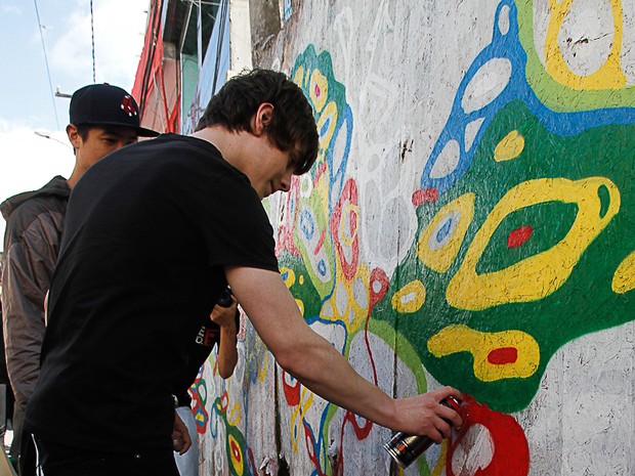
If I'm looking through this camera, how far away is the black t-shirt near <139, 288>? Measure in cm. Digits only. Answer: 168.2
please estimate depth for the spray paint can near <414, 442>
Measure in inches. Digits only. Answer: 66.9
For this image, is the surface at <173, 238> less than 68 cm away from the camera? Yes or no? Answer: no
